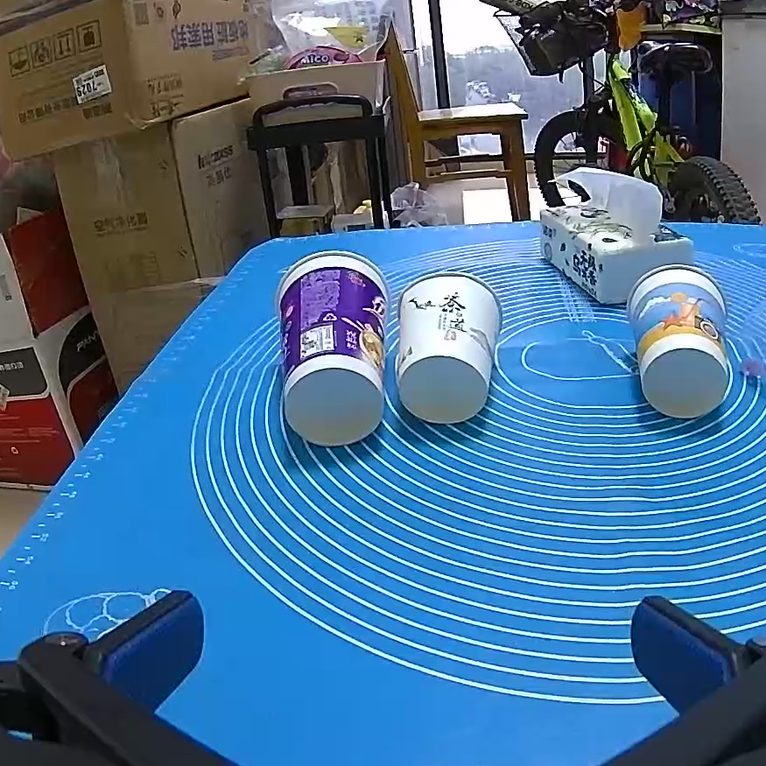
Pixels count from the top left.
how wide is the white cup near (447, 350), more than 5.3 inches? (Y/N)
N
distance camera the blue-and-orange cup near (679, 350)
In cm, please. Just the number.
34.2
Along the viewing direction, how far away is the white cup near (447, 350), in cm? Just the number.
35.9
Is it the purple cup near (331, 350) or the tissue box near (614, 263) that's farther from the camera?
tissue box
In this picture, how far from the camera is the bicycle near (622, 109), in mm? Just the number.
1311
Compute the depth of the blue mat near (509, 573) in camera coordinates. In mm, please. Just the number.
284
